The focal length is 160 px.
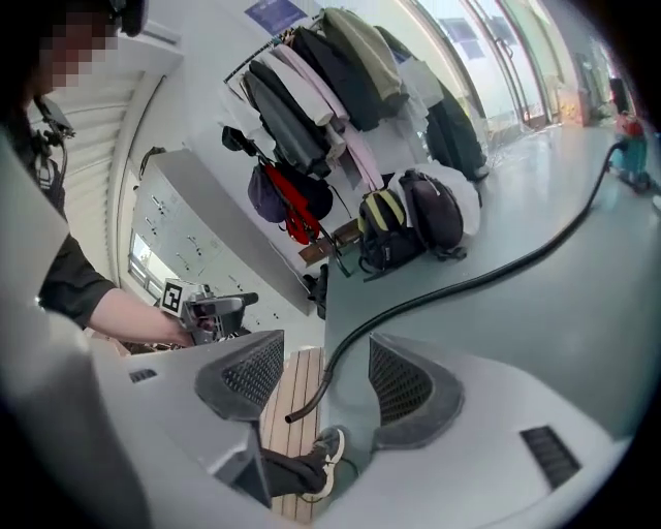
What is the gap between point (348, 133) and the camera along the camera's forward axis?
2.165 feet

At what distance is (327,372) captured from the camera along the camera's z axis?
640mm

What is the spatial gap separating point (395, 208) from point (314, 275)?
1.112 metres

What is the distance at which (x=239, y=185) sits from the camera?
113.9cm

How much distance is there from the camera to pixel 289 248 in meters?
1.529

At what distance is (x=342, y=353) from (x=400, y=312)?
34.5cm

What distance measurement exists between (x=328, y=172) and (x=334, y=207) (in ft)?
2.037

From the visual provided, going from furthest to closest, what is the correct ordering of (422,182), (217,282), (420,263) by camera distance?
(217,282) > (420,263) > (422,182)

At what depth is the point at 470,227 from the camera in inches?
26.93

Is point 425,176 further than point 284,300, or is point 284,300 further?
point 284,300

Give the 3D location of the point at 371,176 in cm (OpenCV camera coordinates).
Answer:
(24.7, -47.2, 80.5)

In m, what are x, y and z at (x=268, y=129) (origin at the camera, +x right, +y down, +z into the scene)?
(-0.352, -0.768, 0.731)

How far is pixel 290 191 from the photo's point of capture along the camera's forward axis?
2.953 ft

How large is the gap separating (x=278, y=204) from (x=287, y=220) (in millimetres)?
139

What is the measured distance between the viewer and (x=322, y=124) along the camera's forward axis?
58.9 cm

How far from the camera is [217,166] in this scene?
102.4 centimetres

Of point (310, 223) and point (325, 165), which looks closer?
point (325, 165)
